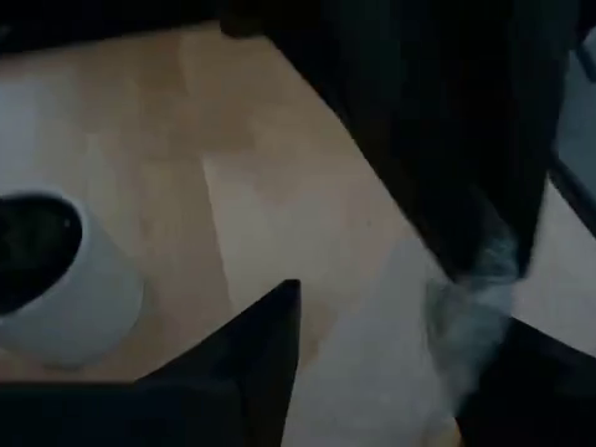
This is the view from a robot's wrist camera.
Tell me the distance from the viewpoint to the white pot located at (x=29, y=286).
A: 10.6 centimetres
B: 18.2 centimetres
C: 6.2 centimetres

B

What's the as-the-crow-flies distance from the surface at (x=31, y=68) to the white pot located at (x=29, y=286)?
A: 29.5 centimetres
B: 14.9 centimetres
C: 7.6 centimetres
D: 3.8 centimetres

A

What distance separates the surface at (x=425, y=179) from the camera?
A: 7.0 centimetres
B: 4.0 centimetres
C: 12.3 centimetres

A

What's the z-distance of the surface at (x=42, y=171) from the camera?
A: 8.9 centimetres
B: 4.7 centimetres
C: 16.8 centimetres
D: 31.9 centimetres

D

